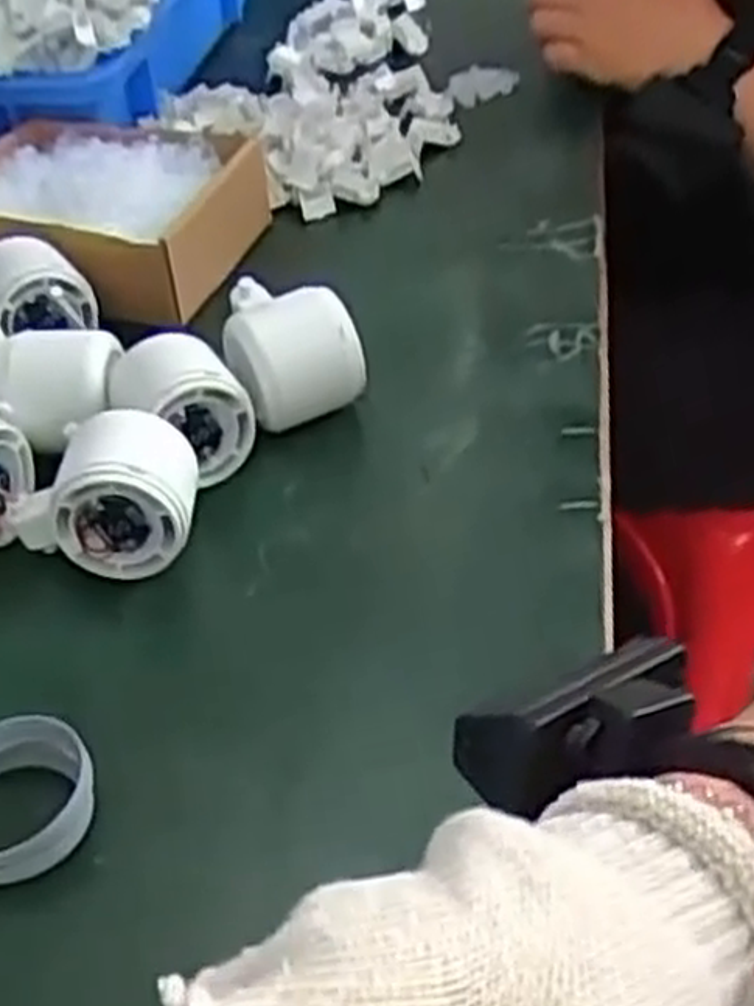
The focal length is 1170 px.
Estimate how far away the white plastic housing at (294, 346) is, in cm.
57.2
